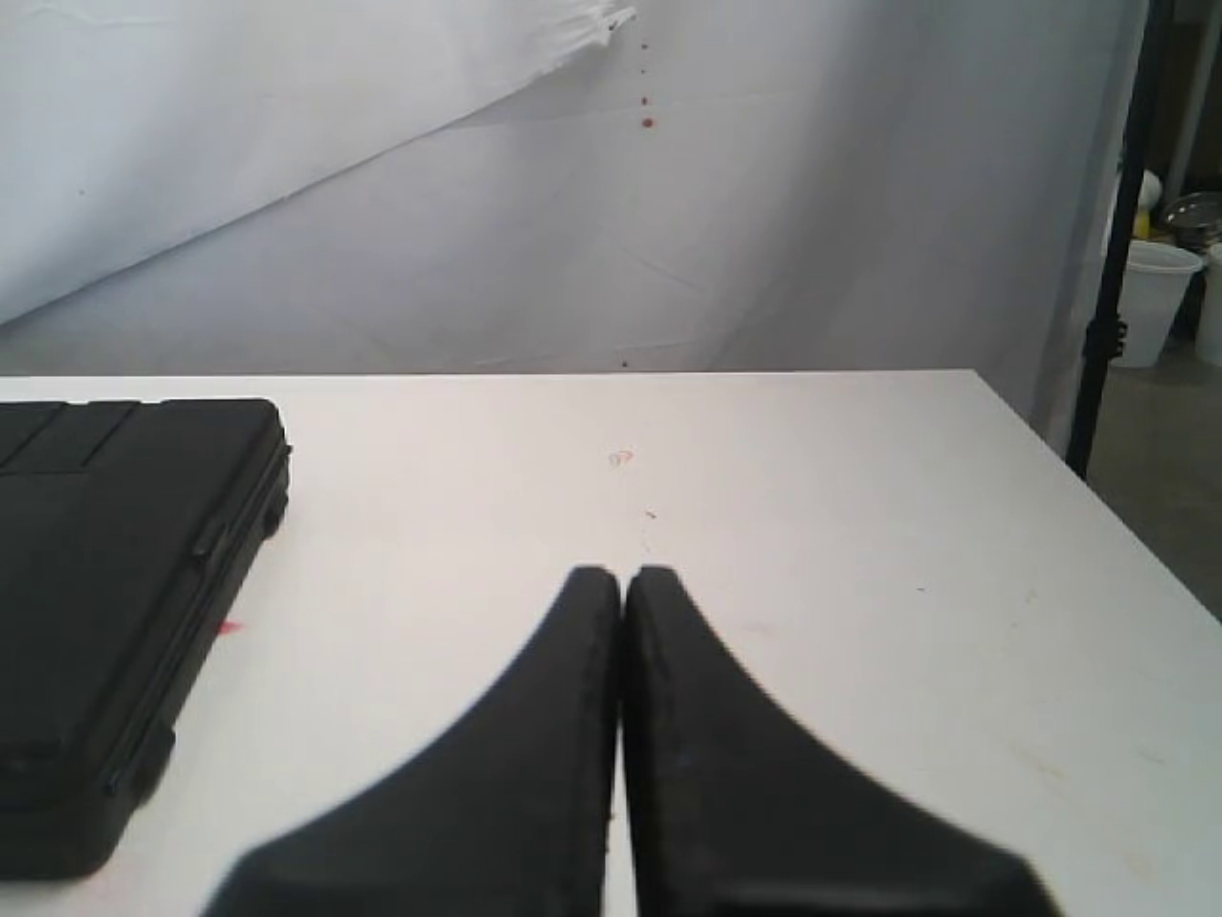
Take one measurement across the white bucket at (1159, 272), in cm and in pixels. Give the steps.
Physical span ≈ 36.3 cm
Edge pixels: (1146, 365), (1167, 245)
Apparent span = √((1167 - 1146)² + (365 - 245)²) = 122 px
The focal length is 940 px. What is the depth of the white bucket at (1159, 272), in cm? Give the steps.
Distance from the camera = focal length × physical span / apparent span = 940 × 36.3 / 122 = 279.7 cm
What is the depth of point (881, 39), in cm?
89.6
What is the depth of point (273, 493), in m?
0.504
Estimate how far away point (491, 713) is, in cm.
8.0
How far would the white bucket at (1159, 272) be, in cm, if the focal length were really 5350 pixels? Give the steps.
Distance from the camera = focal length × physical span / apparent span = 5350 × 36.3 / 122 = 1591.8 cm
